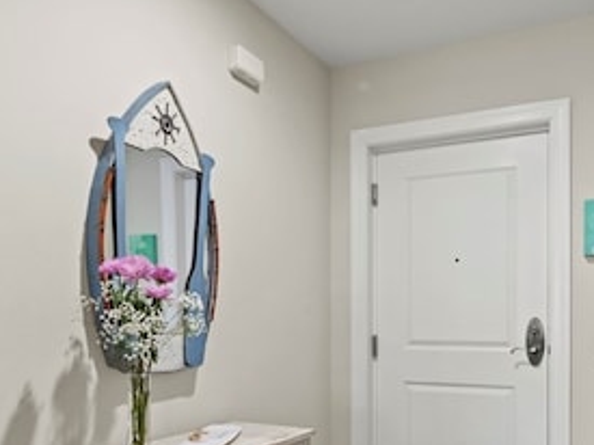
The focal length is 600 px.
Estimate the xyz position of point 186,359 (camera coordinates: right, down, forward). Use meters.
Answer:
(-0.39, 0.50, 2.16)

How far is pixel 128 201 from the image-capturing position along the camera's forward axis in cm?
199

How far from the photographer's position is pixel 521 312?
274cm

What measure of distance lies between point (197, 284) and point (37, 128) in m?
0.74

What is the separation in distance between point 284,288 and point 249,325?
12.6 inches

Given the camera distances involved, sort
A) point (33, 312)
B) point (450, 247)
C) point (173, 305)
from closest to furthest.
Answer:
point (33, 312)
point (173, 305)
point (450, 247)

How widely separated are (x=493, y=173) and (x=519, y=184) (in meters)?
0.14

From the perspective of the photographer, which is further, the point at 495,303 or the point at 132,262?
the point at 495,303

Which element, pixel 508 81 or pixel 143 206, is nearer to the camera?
pixel 143 206

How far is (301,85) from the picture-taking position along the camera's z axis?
123 inches

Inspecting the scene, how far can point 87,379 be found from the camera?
181 centimetres

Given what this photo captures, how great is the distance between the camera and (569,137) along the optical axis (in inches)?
107

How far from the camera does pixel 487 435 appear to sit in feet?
9.01

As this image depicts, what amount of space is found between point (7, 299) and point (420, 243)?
6.52 feet

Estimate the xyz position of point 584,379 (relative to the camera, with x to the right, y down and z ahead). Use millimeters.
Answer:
(1302, 706, 2507)

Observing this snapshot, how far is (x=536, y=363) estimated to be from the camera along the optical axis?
267 cm

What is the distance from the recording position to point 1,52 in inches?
67.7

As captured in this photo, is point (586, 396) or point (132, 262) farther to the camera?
point (586, 396)

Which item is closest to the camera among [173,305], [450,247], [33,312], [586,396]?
[33,312]

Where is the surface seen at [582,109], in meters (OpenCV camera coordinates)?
(1.31, -0.51, 2.71)

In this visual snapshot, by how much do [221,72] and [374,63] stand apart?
41.8 inches

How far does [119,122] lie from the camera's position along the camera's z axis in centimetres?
200

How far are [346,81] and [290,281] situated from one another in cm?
119
